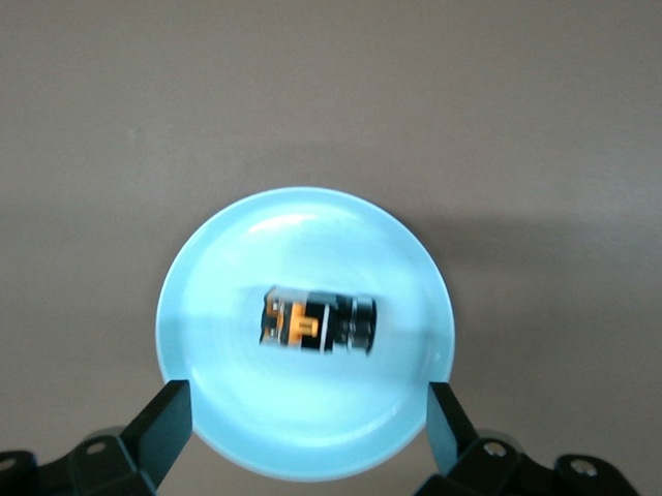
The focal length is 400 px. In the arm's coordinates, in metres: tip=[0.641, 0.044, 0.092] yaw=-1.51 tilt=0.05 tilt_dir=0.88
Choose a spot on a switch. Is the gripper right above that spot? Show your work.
Switch: pixel (319, 319)
Going straight down, the gripper lands at: (320, 355)
Error right in the picture ≈ 0.000 m
Error up in the picture ≈ 0.021 m
Picture right, in the arm's axes = (cos(yaw), sin(yaw)) = (cos(-1.51), sin(-1.51)) = (0.061, -0.998)
Picture up, in the arm's axes = (-sin(yaw), cos(yaw)) = (0.998, 0.061)
Move = error right · picture right + error up · picture up = 0.000 · (0.061, -0.998) + 0.021 · (0.998, 0.061) = (0.021, 0.001) m
Target = tip + move = (0.641, 0.044) + (0.021, 0.001) = (0.662, 0.045) m
Length of the move = √(0.021² + 0.001²) = 0.021 m
Lined up (within 0.02 m)? 0.021 ≥ 0.02, so no
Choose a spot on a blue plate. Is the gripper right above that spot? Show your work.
Blue plate: pixel (208, 309)
Going straight down, the gripper lands at: (320, 355)
Error right in the picture ≈ -0.075 m
Error up in the picture ≈ 0.022 m
Picture right, in the arm's axes = (cos(yaw), sin(yaw)) = (cos(-1.51), sin(-1.51)) = (0.061, -0.998)
Picture up, in the arm's axes = (-sin(yaw), cos(yaw)) = (0.998, 0.061)
Move = error right · picture right + error up · picture up = -0.075 · (0.061, -0.998) + 0.022 · (0.998, 0.061) = (0.017, 0.076) m
Target = tip + move = (0.641, 0.044) + (0.017, 0.076) = (0.658, 0.120) m
Length of the move = √(0.017² + 0.076²) = 0.078 m
Lined up (within 0.02 m)? 0.078 ≥ 0.02, so no
